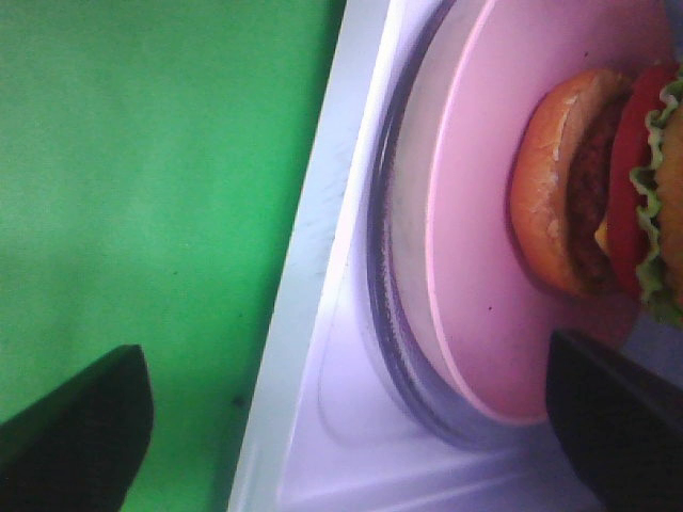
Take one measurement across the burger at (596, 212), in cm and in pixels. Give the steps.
Actual size: about 9.2 cm
Endpoints: (596, 69), (596, 293)
Size in the image = 293 - 69 = 224 px
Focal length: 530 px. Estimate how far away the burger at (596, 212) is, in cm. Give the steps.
Depth = focal length * actual size / size in the image = 530 * 9.2 / 224 = 21.8 cm
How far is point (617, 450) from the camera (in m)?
0.094
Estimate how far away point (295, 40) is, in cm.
21.9
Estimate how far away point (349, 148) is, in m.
0.189
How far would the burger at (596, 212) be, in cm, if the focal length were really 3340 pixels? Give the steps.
Depth = focal length * actual size / size in the image = 3340 * 9.2 / 224 = 137.2 cm
